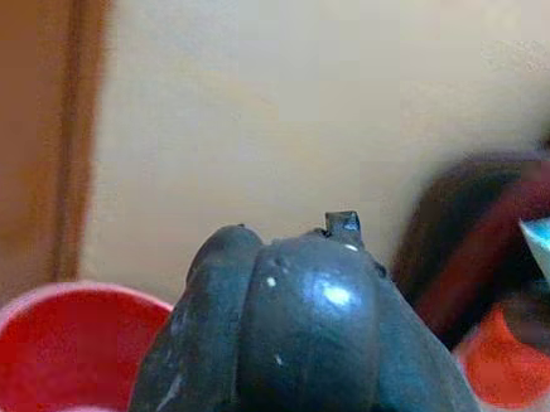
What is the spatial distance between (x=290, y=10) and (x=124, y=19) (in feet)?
0.610

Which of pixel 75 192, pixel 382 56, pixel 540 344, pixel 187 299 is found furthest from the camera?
pixel 75 192

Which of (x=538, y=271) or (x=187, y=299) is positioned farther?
(x=538, y=271)

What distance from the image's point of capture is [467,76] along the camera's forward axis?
60.0cm

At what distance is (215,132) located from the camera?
64.1 cm

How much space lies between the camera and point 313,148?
2.125 ft

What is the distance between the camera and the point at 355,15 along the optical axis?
0.562 metres

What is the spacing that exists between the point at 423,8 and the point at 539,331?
348 millimetres

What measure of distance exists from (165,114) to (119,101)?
2.34 inches

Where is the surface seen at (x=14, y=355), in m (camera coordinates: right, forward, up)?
(-0.350, 0.664, -0.202)

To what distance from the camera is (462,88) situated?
607mm

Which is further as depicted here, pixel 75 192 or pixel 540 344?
pixel 75 192

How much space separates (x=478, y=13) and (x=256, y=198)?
0.334m

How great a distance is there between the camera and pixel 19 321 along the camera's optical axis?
0.662 metres

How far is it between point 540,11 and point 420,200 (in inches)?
9.44

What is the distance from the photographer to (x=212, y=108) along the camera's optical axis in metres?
0.624

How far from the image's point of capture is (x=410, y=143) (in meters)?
0.642

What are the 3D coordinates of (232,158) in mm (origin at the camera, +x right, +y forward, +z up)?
(-55, 660, 62)

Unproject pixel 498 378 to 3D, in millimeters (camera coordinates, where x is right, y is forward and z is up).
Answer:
(223, 526, -173)

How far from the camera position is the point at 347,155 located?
0.652 metres

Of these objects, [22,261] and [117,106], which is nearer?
[117,106]

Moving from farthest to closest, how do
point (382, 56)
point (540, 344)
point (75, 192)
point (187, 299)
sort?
point (75, 192) > point (382, 56) > point (540, 344) > point (187, 299)

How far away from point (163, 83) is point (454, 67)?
335 millimetres
